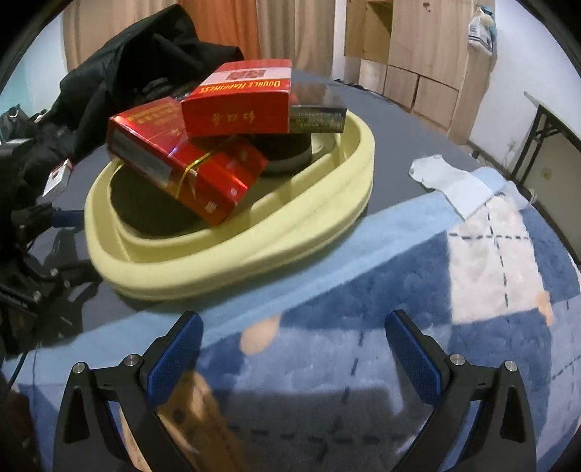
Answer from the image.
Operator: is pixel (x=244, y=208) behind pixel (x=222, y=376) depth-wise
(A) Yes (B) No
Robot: A
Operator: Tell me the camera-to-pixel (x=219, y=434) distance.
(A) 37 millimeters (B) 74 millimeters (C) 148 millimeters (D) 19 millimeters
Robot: B
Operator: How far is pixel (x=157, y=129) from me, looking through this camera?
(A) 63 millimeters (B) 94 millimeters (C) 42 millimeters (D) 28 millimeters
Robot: B
